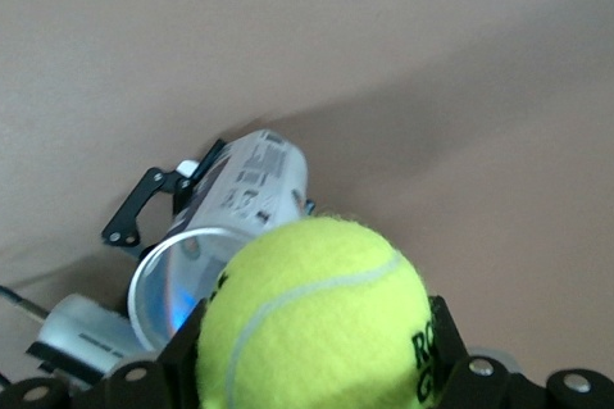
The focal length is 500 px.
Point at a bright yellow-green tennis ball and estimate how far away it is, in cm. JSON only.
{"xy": [315, 345], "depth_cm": 11.7}
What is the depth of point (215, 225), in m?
0.22
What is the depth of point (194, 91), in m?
0.40
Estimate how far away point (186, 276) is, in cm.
26.0
